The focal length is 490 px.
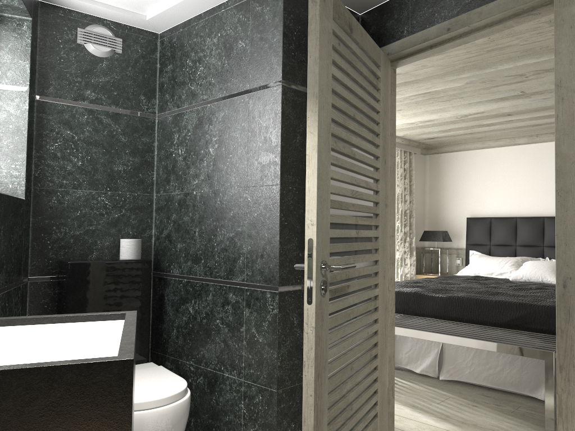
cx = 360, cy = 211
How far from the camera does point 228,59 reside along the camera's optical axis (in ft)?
9.84

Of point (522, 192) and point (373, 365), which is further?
point (522, 192)

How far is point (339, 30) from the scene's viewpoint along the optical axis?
7.36ft

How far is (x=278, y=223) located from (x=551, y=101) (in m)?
3.77

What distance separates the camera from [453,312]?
15.1ft

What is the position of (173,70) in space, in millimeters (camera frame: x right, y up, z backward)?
(-1305, 983, -3410)

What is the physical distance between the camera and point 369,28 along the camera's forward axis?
3.13 m

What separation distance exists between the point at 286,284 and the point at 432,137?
506 centimetres

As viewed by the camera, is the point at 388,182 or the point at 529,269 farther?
the point at 529,269

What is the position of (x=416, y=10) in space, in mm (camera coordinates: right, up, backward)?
(320, 1158, -2827)

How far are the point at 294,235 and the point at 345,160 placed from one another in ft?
2.09

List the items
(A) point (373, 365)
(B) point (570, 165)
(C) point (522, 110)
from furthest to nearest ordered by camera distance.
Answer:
(C) point (522, 110) > (A) point (373, 365) > (B) point (570, 165)

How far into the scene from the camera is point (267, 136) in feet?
8.97

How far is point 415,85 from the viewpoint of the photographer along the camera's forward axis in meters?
4.69

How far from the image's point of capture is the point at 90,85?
325cm

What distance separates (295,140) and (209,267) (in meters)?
0.99

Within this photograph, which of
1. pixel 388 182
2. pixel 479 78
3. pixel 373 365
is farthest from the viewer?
pixel 479 78

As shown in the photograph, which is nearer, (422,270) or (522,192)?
(522,192)

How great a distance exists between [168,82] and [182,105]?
0.88 feet

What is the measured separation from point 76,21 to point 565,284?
10.9ft

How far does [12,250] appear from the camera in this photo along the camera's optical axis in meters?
2.60

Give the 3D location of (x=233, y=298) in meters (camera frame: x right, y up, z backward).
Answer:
(-0.75, -0.51, -2.88)

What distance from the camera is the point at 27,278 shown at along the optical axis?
296cm
